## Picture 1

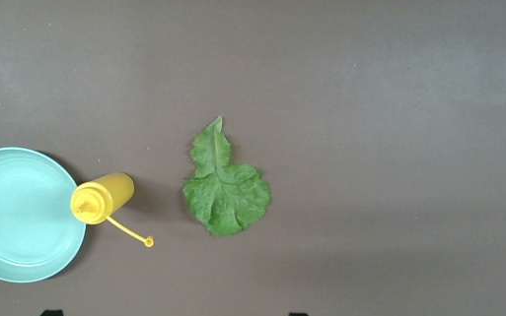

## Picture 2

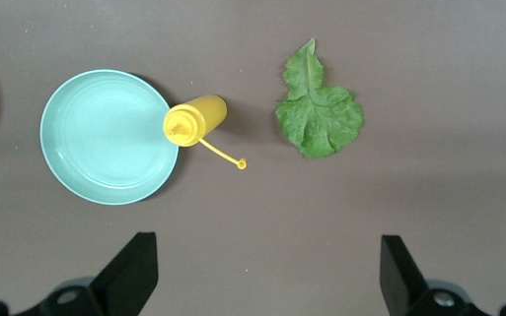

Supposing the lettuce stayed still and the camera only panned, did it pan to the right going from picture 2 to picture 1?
yes
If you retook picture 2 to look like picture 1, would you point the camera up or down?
up
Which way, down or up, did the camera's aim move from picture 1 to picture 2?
down
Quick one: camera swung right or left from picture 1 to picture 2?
left
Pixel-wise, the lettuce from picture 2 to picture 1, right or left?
left
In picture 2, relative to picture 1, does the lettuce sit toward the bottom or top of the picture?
top
